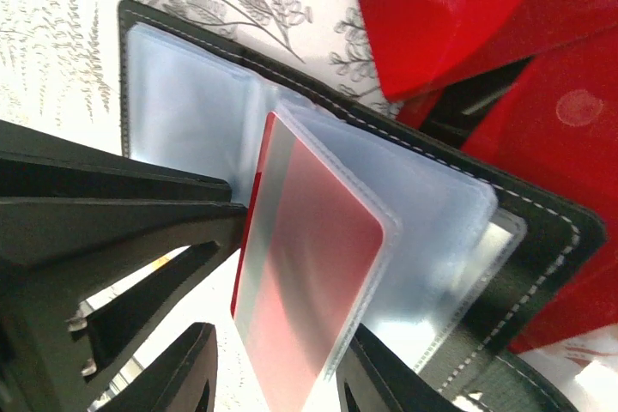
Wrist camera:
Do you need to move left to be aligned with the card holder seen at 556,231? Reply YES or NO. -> NO
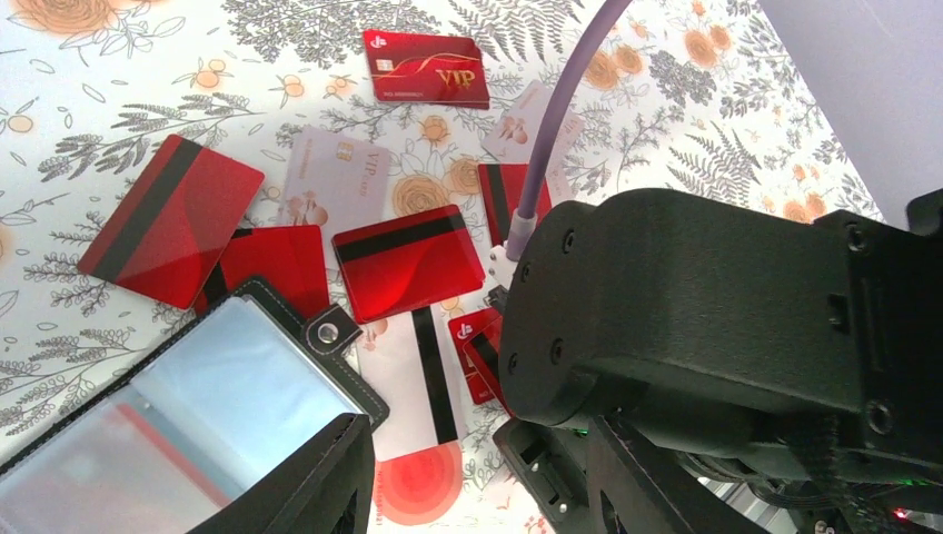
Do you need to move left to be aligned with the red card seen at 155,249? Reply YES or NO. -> YES
